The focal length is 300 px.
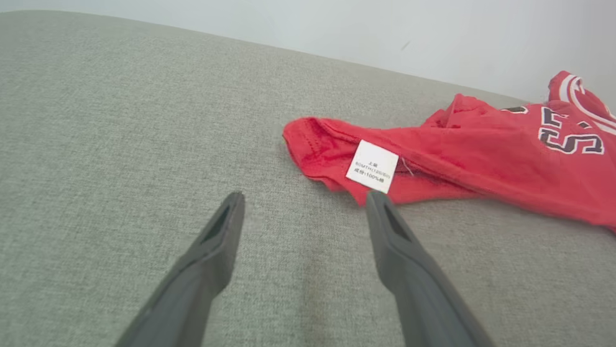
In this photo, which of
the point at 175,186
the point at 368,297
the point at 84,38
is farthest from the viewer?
the point at 84,38

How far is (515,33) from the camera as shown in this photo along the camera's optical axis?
22.76 inches

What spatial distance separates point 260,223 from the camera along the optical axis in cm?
16.8

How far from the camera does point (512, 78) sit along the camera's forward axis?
630 mm

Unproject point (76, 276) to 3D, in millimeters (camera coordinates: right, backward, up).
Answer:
(-105, -129, -46)

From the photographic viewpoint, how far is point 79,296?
0.407 ft

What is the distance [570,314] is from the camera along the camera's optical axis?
0.567 feet

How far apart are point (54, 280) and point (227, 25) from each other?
1.694ft

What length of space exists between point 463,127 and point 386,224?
188 millimetres

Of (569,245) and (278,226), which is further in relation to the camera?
(569,245)

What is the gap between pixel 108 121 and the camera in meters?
0.20

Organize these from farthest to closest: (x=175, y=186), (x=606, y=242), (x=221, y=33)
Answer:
1. (x=221, y=33)
2. (x=606, y=242)
3. (x=175, y=186)

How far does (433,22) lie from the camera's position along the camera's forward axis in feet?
1.84

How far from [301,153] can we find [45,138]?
15.8 cm

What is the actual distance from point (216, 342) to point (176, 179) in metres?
0.10

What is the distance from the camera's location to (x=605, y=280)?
0.647 ft

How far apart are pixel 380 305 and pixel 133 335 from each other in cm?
12.3

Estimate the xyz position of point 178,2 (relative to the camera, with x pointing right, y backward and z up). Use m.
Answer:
(-0.219, -0.515, 0.288)

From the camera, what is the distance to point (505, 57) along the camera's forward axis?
1.981 feet

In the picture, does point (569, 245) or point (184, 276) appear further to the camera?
point (569, 245)

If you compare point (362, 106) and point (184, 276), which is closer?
point (184, 276)

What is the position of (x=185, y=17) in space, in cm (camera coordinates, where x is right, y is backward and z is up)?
(-21.2, -52.9, 27.0)

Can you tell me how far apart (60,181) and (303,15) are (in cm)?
49.0
